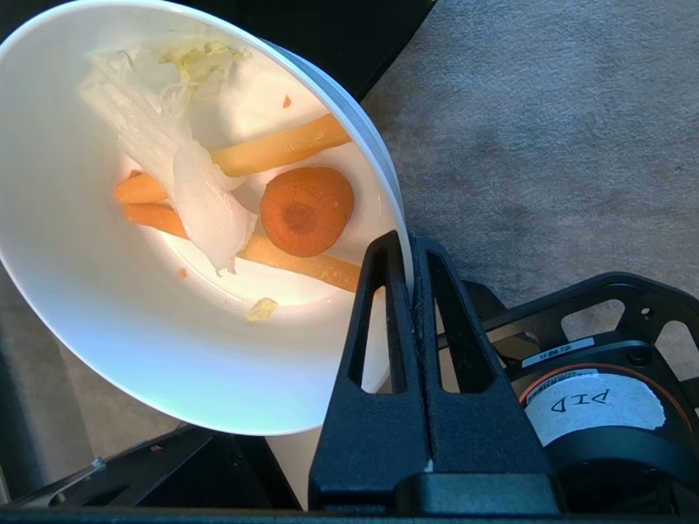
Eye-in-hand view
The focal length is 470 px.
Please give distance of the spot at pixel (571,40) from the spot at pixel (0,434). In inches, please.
Roughly 64.9 in.
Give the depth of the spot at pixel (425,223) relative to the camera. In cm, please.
The camera is 80.2 cm from the spot at pixel (425,223).
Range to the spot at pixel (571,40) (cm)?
64.1 cm.
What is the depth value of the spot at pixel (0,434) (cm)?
132.1 cm, roughly.
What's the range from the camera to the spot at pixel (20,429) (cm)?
I'd estimate 129.8 cm.
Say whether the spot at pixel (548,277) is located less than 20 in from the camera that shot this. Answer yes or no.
no
